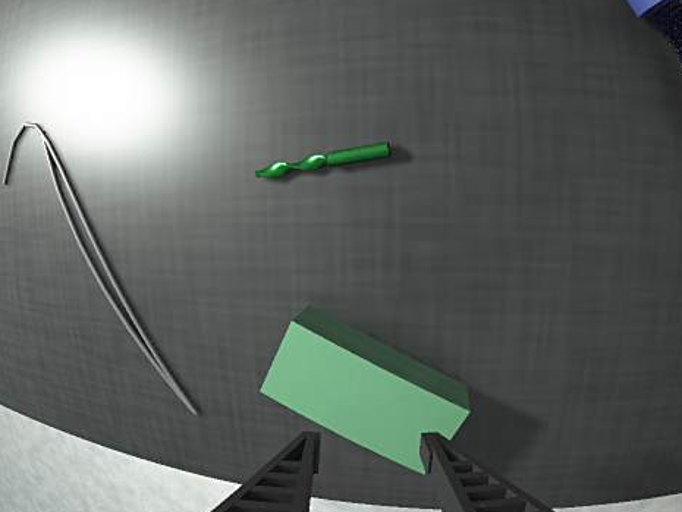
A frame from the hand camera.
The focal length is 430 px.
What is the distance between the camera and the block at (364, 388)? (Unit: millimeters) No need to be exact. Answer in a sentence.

The distance between the lens and the block at (364, 388) is 179 millimeters.

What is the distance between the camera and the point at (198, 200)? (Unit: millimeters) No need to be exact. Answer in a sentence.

The distance between the lens and the point at (198, 200) is 212 millimeters.

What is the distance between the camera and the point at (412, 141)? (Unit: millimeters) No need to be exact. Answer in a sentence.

The distance between the lens and the point at (412, 141) is 185 millimeters.

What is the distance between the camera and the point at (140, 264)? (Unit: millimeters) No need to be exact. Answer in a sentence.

The distance between the lens and the point at (140, 264) is 227 millimeters.

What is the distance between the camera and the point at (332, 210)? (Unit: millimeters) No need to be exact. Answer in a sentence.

The distance between the lens and the point at (332, 210) is 198 millimeters.

